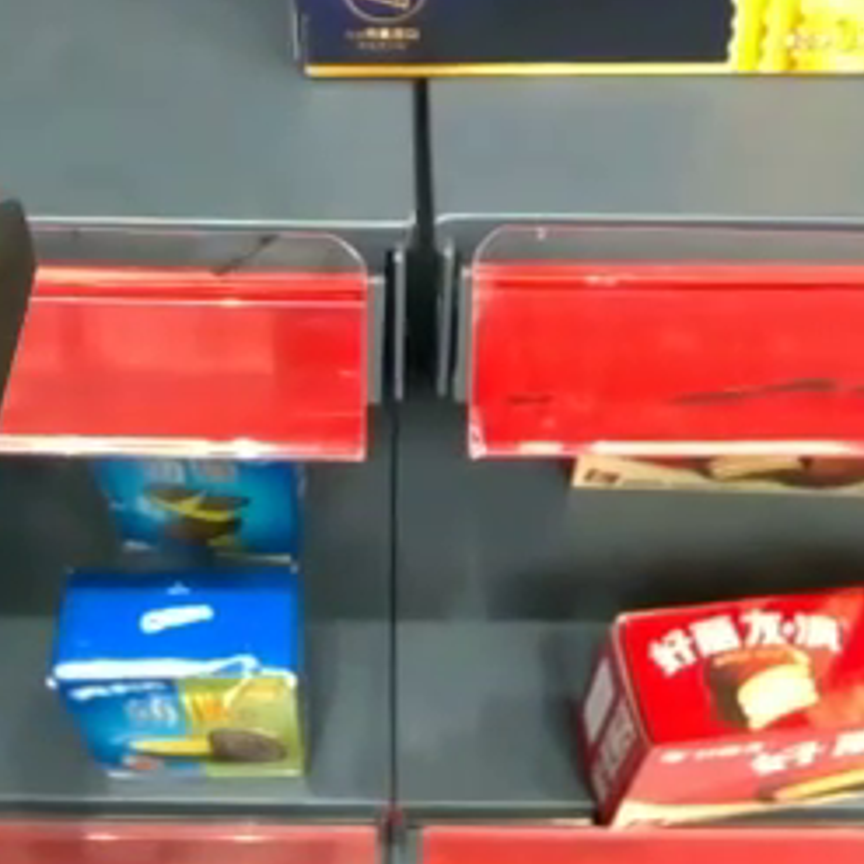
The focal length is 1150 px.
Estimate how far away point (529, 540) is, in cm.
61.2
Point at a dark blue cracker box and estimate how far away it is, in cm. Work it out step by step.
Position in the image: (180, 641)
Edges: (50, 671), (299, 671)
Apparent size = 299 - 50 = 249 px
Physical size ≈ 9.6 cm
Distance from the camera = focal length · physical size / apparent size = 1150 · 9.6 / 249 = 44.3 cm
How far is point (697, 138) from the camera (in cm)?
22.6
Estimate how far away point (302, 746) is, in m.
0.512
